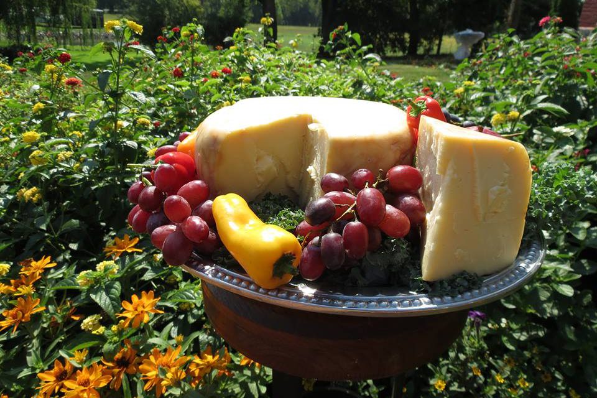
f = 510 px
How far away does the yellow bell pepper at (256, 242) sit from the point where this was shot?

From where the picture was taken, the yellow bell pepper at (256, 242) is about 39 cm away.

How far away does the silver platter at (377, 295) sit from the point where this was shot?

From where the picture was taken, the silver platter at (377, 295) is about 39 cm away.

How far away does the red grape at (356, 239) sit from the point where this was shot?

From where the picture was taken, the red grape at (356, 239) is about 40 cm away.

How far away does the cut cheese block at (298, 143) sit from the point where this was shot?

From where the picture was taken, the cut cheese block at (298, 143) is about 52 cm away.

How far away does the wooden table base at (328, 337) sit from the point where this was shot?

From where the picture was taken, the wooden table base at (328, 337) is about 42 cm away.

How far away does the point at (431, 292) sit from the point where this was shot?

From where the picture was taken, the point at (431, 292) is about 39 cm away.

